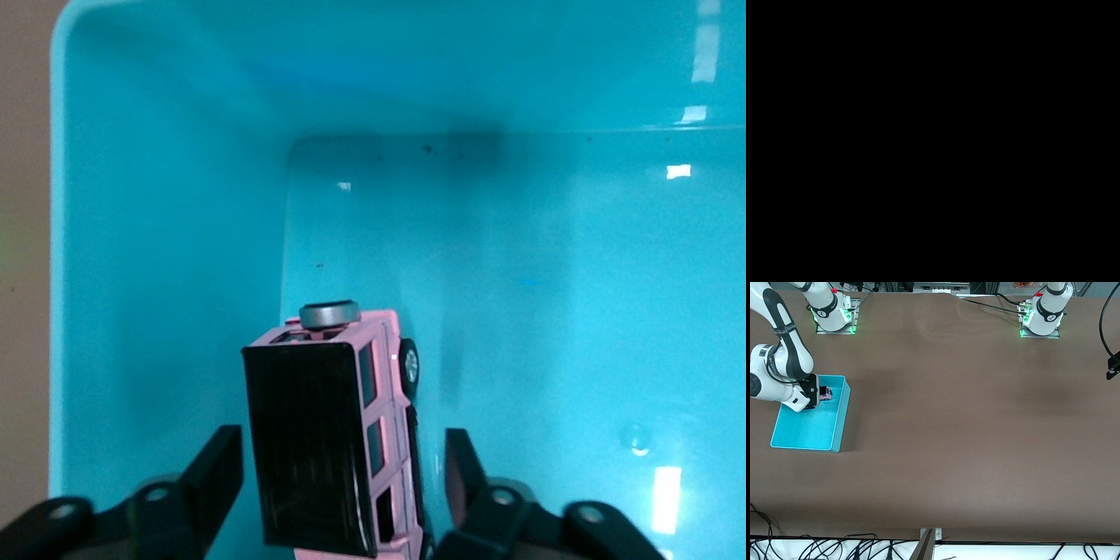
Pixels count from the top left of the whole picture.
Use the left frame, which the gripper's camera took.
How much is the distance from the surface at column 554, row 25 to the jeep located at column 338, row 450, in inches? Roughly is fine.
5

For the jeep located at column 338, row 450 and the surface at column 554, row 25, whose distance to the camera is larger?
jeep located at column 338, row 450

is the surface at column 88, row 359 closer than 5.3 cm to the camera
no

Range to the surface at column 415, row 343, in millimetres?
187

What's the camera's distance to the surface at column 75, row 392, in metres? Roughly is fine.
0.12

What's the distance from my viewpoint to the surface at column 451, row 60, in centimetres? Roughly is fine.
14

